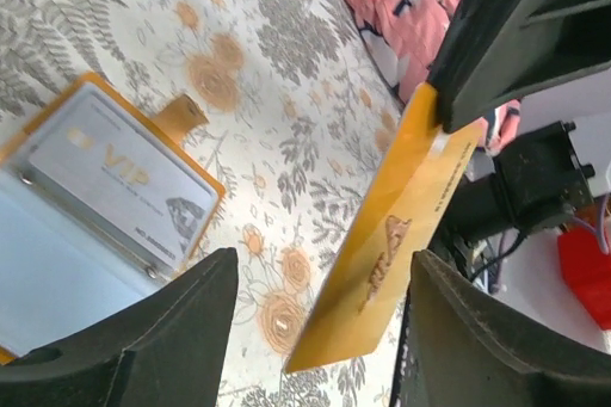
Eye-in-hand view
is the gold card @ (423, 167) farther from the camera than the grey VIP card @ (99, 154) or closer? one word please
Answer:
Closer
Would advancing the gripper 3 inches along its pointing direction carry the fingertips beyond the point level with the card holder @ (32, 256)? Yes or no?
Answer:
Yes
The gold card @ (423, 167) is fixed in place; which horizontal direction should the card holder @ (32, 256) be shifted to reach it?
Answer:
Right
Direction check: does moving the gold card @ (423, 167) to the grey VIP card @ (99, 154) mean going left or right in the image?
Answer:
Left
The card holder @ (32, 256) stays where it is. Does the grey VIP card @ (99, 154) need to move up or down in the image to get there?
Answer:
Down
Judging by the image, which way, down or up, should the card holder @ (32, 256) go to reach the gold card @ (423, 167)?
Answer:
Up
